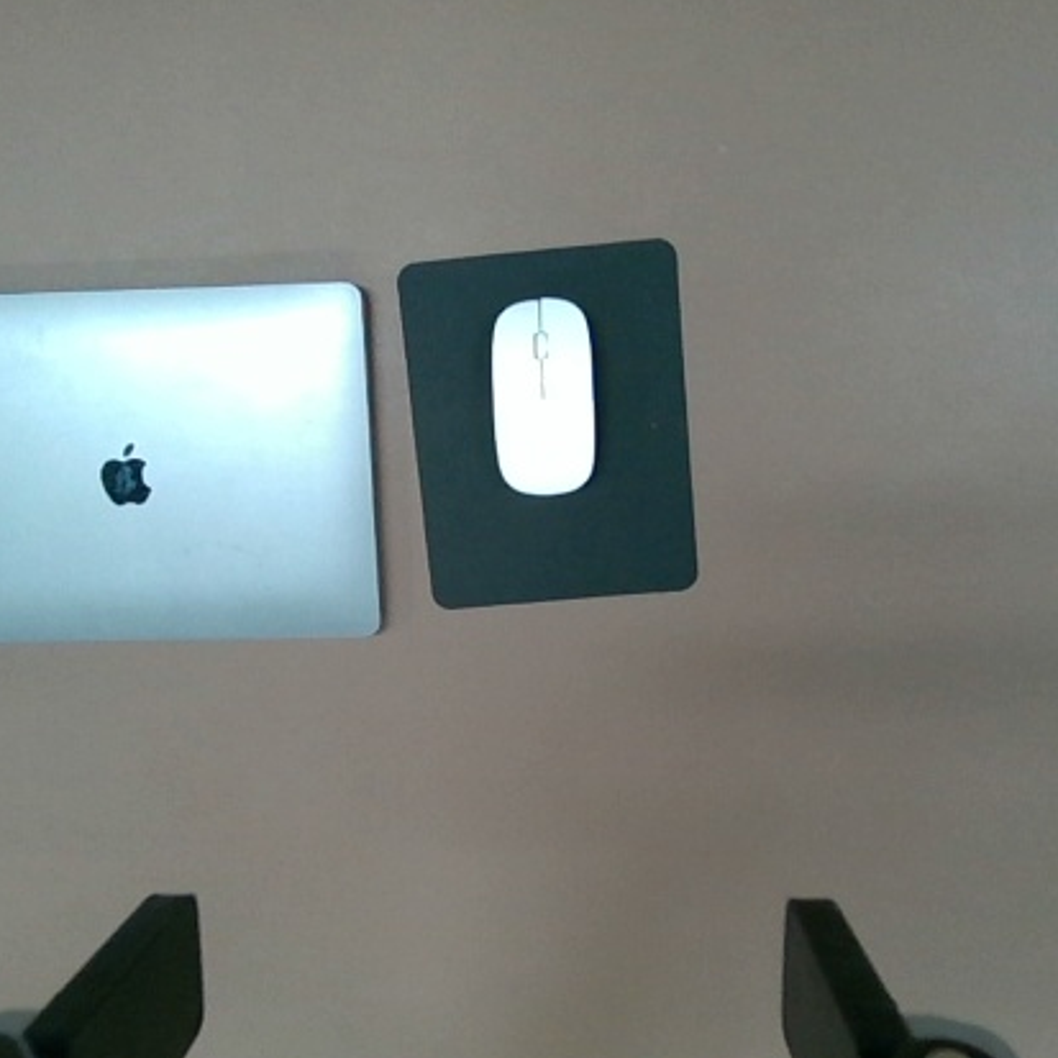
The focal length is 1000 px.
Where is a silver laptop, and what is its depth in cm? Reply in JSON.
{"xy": [116, 462], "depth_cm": 59.8}
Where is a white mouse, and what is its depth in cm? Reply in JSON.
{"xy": [541, 334], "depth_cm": 57.1}
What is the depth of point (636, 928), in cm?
65.3
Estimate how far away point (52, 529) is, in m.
0.61
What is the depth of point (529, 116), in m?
0.56
